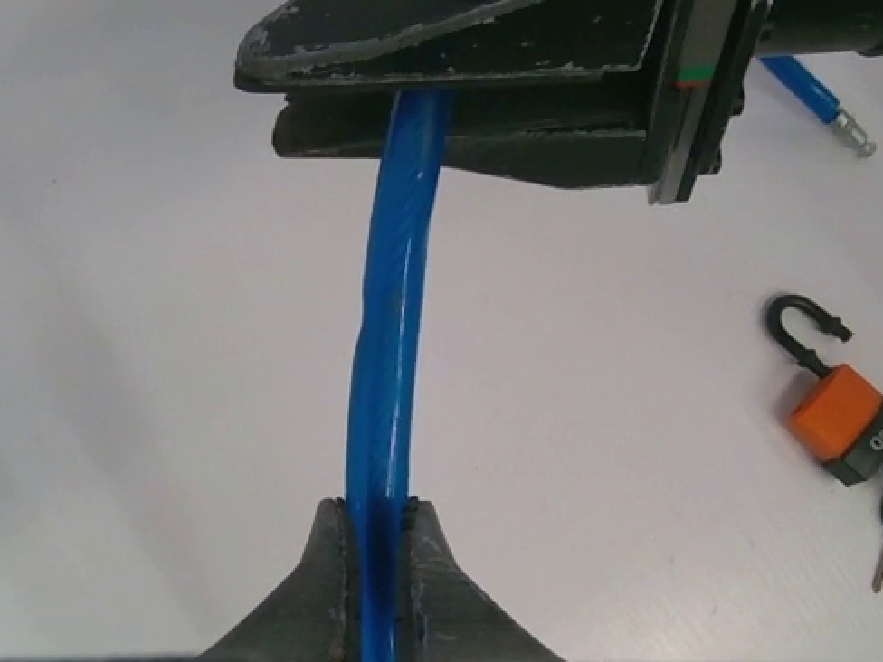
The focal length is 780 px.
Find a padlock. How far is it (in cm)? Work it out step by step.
Location: (849, 424)
Endpoints: (767, 307), (882, 466)
Size in pixels = sqrt((882 - 767)**2 + (466 - 307)**2) = 196 px
True size ~ 9.1 cm
Distance from the camera = focal length * true size / size in pixels = 780 * 9.1 / 196 = 36.2 cm
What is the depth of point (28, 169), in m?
0.335
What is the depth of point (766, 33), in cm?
15.7
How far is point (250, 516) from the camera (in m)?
0.323
